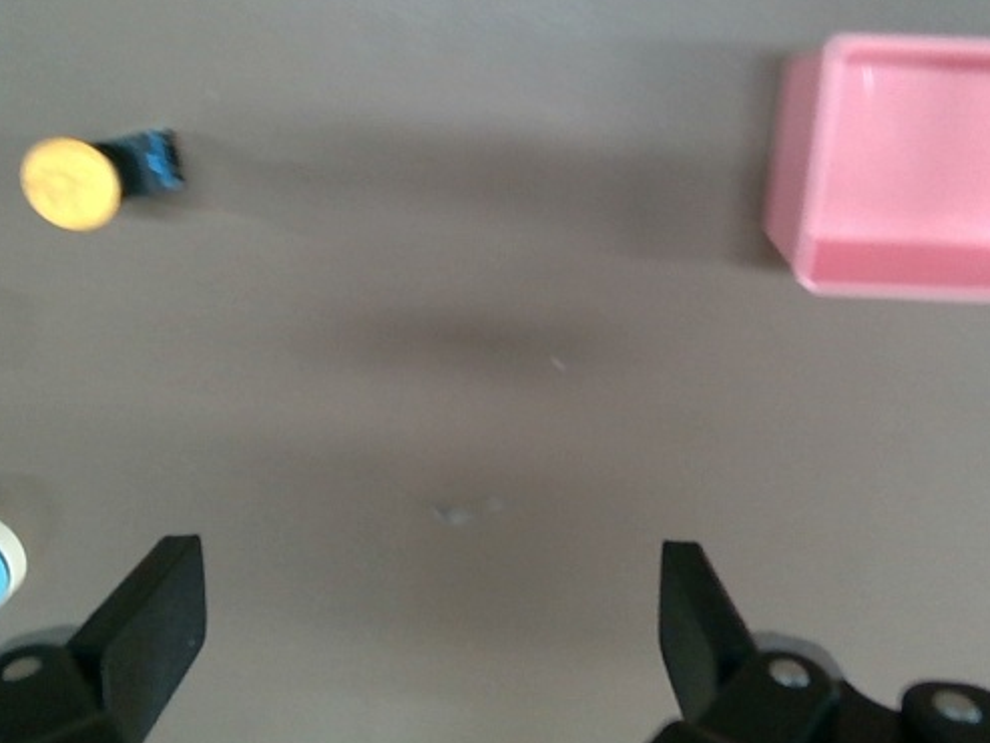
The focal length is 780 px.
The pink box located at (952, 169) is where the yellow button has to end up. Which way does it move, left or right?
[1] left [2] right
[2] right
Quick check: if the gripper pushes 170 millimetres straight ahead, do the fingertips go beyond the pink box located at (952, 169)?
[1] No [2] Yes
[1] No
